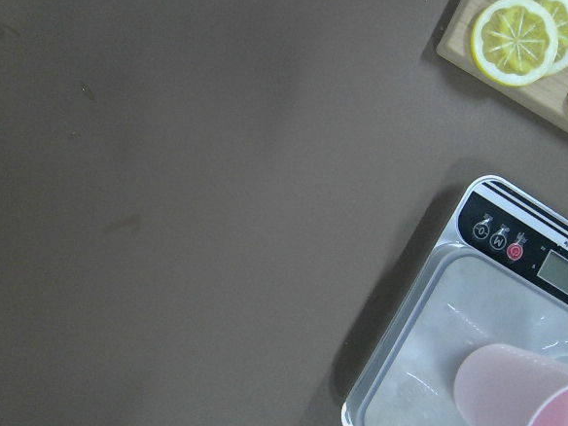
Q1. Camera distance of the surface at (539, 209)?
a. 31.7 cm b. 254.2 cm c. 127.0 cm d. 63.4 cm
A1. a

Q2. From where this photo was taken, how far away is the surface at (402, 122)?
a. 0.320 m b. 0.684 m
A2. a

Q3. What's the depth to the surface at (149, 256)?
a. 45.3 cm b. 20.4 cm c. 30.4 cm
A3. c

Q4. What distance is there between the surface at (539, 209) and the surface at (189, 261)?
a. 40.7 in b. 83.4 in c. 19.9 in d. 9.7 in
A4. d

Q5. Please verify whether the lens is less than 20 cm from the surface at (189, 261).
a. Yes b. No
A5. b

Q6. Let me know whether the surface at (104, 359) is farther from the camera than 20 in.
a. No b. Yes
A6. a

